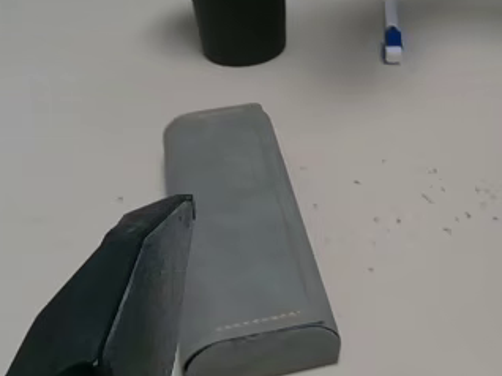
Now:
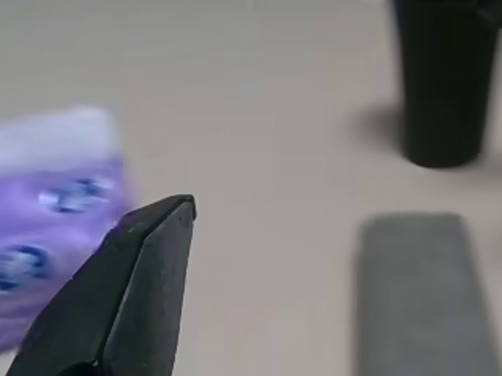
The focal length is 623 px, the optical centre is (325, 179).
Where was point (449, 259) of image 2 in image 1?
[250, 148]
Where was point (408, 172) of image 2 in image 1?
[212, 74]
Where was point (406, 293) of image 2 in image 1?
[211, 185]
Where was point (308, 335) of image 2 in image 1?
hidden
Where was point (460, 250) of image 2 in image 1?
[261, 138]
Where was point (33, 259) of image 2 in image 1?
out of view
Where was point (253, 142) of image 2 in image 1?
[48, 64]
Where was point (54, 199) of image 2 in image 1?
out of view
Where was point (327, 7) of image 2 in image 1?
out of view
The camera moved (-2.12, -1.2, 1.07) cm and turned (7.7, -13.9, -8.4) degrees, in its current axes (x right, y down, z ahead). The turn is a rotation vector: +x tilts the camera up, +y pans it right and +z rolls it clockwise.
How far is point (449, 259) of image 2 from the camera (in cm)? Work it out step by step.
Same point in image 1: (250, 148)
Lens distortion: small
Corrected for the turn = (250, 148) rotated by (-7.7, 13.9, 8.4) degrees = (401, 232)
Disparity in x = 401 - 449 = -48 px
Pixels from centre = 401 - 325 = 76 px
Depth = (focal length * move right - pixels from centre * move ahead) / disparity = (623 * (-2.12) - 76 * 1.07) / (-48) = (-1320.76 - 81.32) / (-48) = -1402.08 / (-48) = 29.2 cm
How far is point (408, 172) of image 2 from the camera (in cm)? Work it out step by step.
Same point in image 1: (212, 74)
Lens distortion: small
Corrected for the turn = (212, 74) rotated by (-7.7, 13.9, 8.4) degrees = (375, 156)
Disparity in x = 375 - 408 = -33 px
Pixels from centre = 375 - 325 = 50 px
Depth = (focal length * move right - pixels from centre * move ahead) / disparity = (623 * (-2.12) - 50 * 1.07) / (-33) = (-1320.76 - 53.5) / (-33) = -1374.26 / (-33) = 41.6 cm
